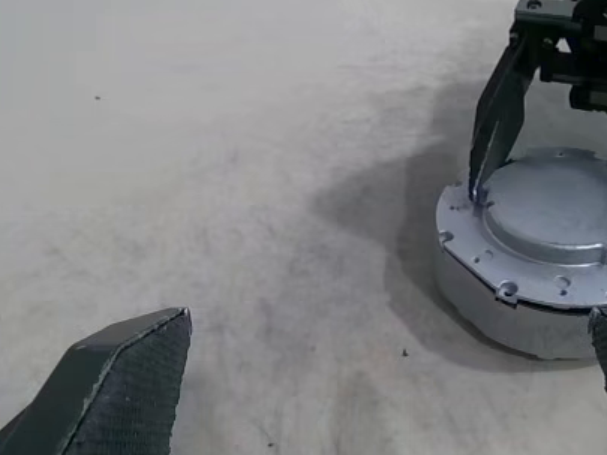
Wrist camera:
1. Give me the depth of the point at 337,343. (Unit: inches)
8.6 in or so.
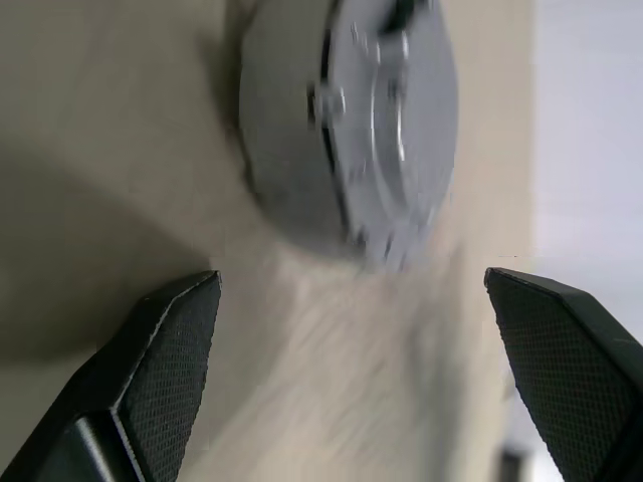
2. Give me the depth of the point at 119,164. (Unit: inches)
3.1 in or so.
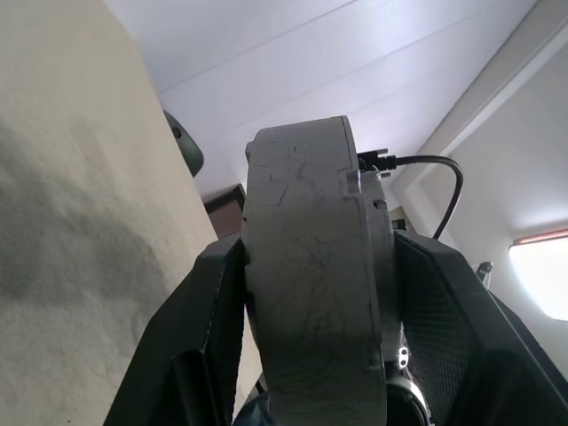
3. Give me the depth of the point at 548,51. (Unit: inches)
51.3 in or so.
